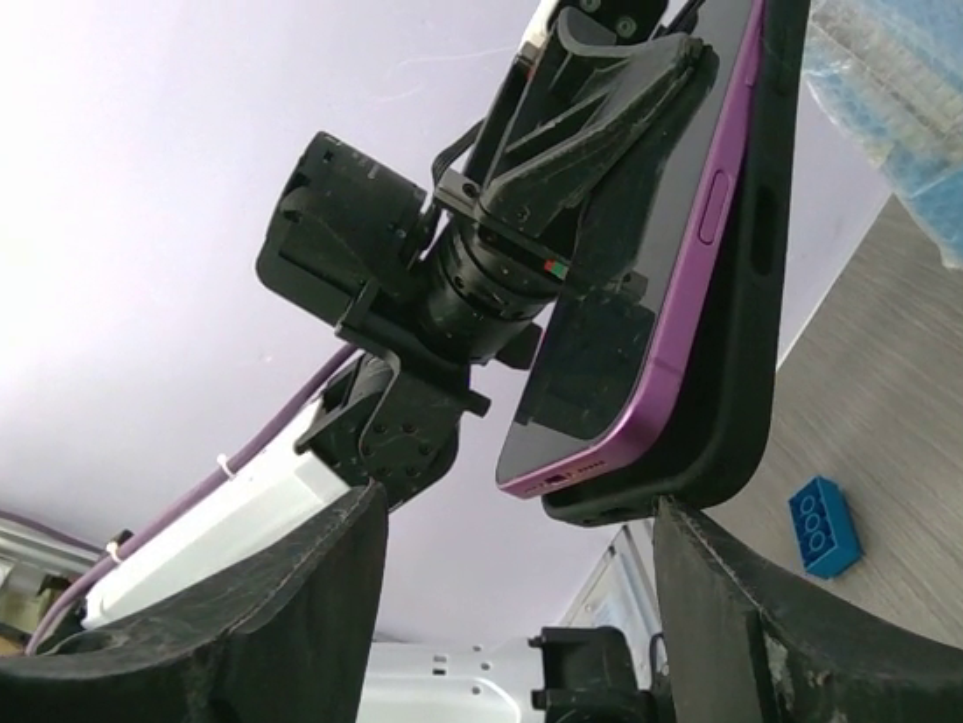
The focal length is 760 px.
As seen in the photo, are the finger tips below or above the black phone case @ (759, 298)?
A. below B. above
A
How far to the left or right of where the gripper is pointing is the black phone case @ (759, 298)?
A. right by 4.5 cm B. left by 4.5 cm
A
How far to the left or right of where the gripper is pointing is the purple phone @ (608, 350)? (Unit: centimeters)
right by 1.9 cm
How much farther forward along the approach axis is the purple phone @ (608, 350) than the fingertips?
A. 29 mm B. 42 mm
A
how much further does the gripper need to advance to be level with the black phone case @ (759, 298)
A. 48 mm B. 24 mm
B
